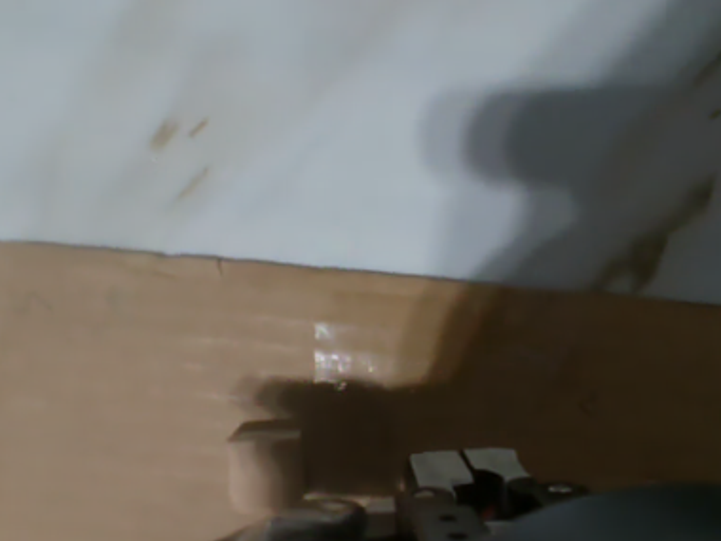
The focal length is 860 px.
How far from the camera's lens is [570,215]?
0.831 ft

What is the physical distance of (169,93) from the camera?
0.828ft

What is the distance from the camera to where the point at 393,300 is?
0.249 meters

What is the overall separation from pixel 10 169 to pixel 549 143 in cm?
15.9

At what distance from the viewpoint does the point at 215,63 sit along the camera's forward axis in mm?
253

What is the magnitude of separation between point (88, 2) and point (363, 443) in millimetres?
153

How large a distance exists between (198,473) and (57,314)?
0.062 metres

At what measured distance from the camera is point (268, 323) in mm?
248

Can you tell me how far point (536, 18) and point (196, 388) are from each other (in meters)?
0.146

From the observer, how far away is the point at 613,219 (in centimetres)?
25.3

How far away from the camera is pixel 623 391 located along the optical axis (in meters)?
0.248

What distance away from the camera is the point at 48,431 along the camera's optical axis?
9.74 inches

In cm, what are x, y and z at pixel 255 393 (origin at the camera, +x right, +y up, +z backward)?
(-3.1, -3.6, -24.8)

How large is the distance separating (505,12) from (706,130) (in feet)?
0.220

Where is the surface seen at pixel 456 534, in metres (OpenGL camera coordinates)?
(0.014, -0.038, -0.125)

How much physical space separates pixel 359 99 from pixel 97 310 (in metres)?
0.099

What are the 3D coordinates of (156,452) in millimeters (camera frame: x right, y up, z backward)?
(-59, -53, -247)

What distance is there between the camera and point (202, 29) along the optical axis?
0.830 ft
